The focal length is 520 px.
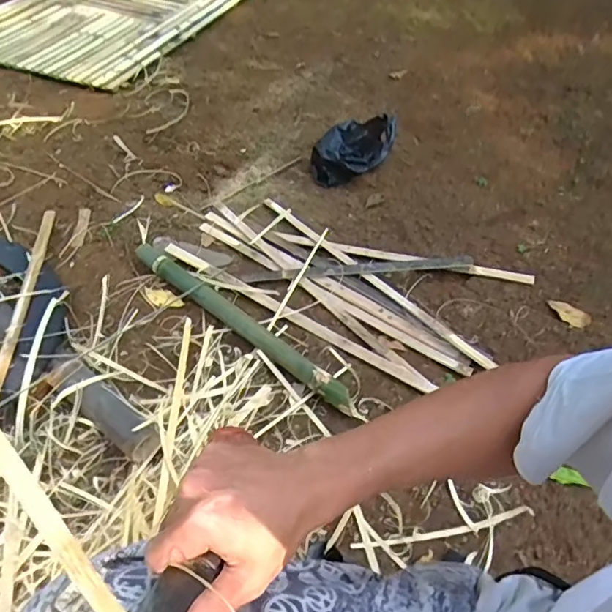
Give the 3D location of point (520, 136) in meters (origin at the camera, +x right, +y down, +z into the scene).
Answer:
(0.637, -0.504, 1.533)

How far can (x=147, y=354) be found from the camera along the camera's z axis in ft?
3.21

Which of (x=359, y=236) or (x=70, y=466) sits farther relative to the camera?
(x=359, y=236)

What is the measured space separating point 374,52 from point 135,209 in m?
1.22

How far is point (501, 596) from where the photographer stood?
450 mm

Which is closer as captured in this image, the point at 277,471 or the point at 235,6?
the point at 277,471

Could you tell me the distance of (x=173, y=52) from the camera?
6.340ft

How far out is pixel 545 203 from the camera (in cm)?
131.7

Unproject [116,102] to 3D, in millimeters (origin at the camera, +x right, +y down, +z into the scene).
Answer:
(-612, -656, 1665)

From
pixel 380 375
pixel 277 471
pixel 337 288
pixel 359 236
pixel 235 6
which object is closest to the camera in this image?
pixel 277 471

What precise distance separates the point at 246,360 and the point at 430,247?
1.719 ft

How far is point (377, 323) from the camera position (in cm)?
105.7

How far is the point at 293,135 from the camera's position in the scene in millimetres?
1573

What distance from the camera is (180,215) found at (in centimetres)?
127.5

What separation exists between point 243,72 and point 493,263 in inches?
47.05

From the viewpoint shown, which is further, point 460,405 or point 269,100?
point 269,100

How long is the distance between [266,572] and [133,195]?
3.906ft

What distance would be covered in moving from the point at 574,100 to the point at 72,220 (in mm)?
1542

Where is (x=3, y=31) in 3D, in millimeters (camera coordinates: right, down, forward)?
(-1192, -1082, 2028)

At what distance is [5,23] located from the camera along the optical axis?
2.08 m

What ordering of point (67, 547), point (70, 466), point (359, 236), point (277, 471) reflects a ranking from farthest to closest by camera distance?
1. point (359, 236)
2. point (70, 466)
3. point (277, 471)
4. point (67, 547)

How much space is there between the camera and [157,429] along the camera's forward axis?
2.727 ft

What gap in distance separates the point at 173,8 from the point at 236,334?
5.887 feet
